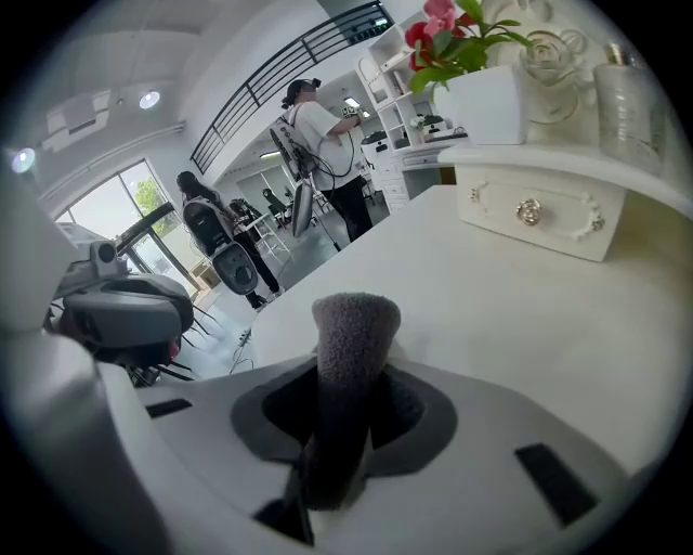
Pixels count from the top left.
distance camera to the spot at <401, 268>: 0.175 m
point-to-point distance the grey cloth at <354, 325>–the spot at <325, 335>: 0.017 m
the grey cloth at <354, 325> depth value: 0.072 m
depth order the spot at <273, 167> vs the spot at <397, 177> - farther: the spot at <273, 167>
direct distance the spot at <377, 294>–the spot at <384, 372>: 0.098 m
distance between the spot at <363, 301> and the spot at <397, 177>: 1.754 m
